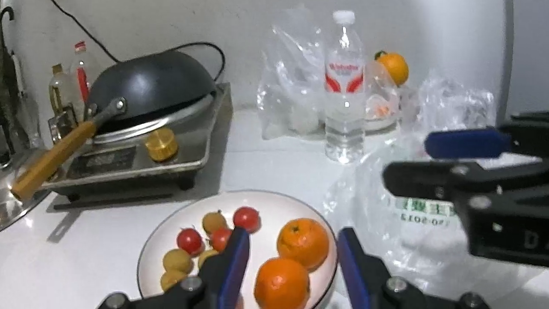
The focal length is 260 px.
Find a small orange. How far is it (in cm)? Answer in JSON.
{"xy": [282, 283], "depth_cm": 16.3}
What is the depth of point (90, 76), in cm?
49.9
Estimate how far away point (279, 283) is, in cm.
16.3
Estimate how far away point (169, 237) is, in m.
0.237
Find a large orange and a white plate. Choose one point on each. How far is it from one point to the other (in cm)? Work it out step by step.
Large orange: at (303, 239), depth: about 20.2 cm
White plate: at (277, 210), depth: about 27.3 cm
Gap in the image plane: about 2.7 cm
Depth gap = 27.3 - 20.2 = 7.1 cm
Total distance = sqrt(gap in the image plane^2 + depth gap^2) = sqrt(2.7^2 + 7.1^2) = 7.6 cm
